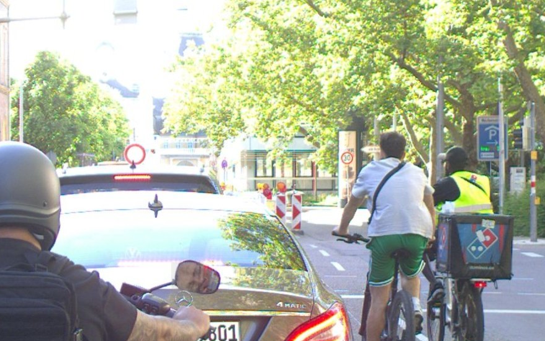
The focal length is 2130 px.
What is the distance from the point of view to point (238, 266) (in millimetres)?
9977

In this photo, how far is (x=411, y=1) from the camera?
6941 centimetres

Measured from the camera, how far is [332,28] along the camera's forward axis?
76310 millimetres

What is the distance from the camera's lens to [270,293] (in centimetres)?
977

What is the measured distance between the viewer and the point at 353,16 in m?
72.1
